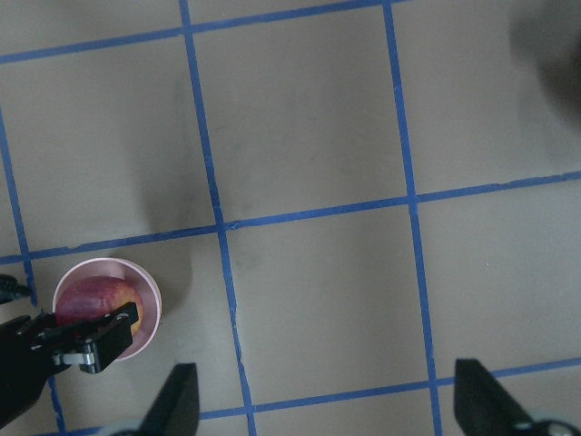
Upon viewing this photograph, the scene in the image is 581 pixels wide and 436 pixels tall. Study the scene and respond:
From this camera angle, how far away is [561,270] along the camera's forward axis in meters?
0.52

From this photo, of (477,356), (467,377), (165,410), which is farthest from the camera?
(477,356)

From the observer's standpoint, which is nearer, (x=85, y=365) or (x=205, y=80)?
(x=85, y=365)

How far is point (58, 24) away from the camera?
1.610 feet

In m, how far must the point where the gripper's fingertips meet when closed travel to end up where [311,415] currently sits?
0.42

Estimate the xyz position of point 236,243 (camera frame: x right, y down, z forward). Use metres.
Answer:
(-0.068, 0.030, 0.516)

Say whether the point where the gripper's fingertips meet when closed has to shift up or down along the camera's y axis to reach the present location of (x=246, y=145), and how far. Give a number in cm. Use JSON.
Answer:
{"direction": "up", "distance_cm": 14.6}

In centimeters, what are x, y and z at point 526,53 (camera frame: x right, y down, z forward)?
(27.7, -19.6, 49.5)

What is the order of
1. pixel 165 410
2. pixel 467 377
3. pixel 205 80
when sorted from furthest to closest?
pixel 205 80
pixel 467 377
pixel 165 410

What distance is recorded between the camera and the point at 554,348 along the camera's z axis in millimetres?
531

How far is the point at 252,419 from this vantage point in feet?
1.77

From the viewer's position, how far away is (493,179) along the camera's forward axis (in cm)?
51.0

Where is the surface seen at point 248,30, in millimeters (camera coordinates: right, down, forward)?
(-51, -221, 492)

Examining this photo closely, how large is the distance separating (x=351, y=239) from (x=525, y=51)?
0.989ft

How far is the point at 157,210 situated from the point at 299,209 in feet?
0.56

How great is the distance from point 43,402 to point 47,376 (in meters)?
0.27

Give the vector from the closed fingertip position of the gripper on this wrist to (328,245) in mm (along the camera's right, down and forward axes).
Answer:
(32, -26, 356)

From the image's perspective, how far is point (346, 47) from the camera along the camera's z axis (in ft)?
1.62

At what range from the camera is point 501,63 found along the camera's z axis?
0.50 metres

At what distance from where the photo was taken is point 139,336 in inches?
19.13

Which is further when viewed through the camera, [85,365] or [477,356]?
[477,356]

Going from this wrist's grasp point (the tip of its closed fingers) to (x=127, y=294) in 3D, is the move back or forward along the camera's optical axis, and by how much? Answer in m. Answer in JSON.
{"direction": "forward", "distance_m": 0.297}

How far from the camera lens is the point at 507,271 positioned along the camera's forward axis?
52.1 cm

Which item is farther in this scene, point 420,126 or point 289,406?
point 289,406

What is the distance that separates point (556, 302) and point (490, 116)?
24.6 cm

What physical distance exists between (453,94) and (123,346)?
44.8cm

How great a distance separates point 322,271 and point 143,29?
1.168ft
